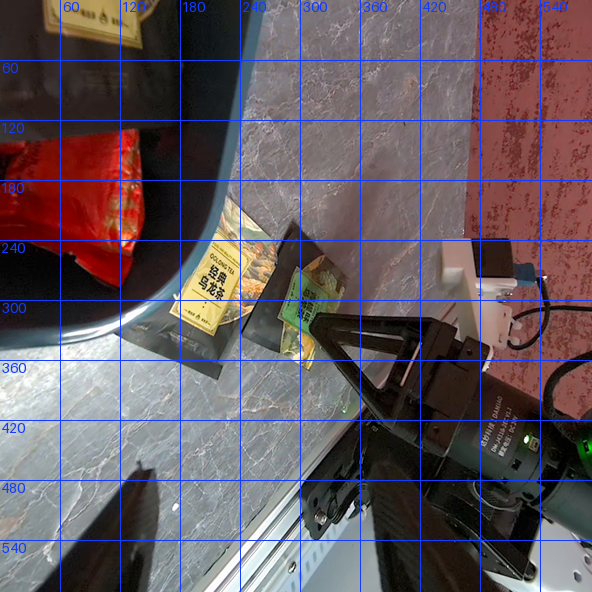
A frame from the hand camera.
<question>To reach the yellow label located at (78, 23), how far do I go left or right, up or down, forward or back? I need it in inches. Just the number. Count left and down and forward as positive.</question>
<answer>[1.8, -3.8, 1.8]</answer>
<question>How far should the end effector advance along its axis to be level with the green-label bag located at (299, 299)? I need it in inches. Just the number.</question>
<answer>6.9</answer>
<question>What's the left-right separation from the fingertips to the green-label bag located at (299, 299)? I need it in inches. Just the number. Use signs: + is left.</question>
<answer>-1.0</answer>
